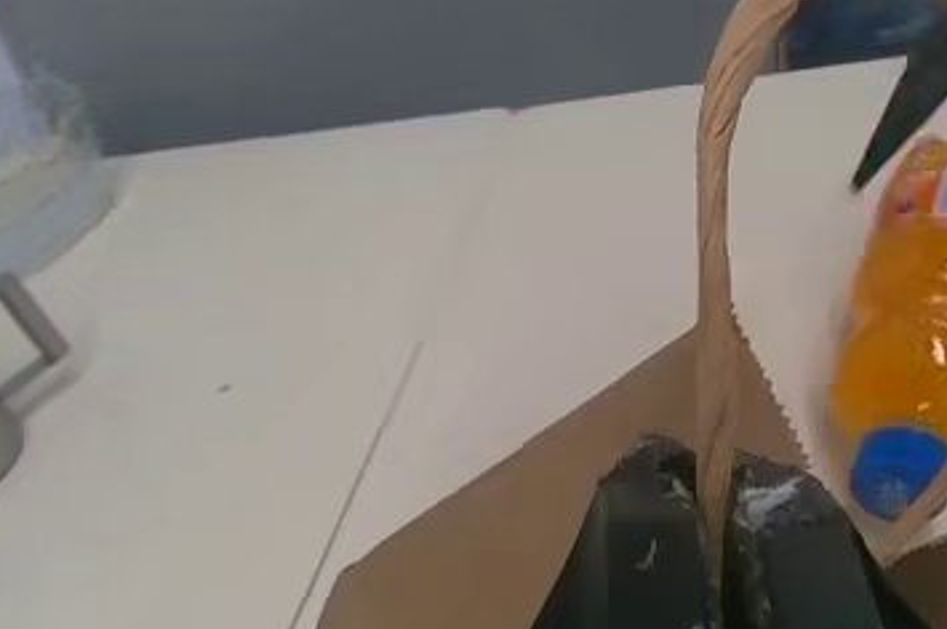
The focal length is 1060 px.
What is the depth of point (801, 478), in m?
0.08
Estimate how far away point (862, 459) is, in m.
0.31
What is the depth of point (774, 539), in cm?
7.5
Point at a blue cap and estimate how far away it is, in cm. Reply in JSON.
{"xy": [902, 457], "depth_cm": 30.4}
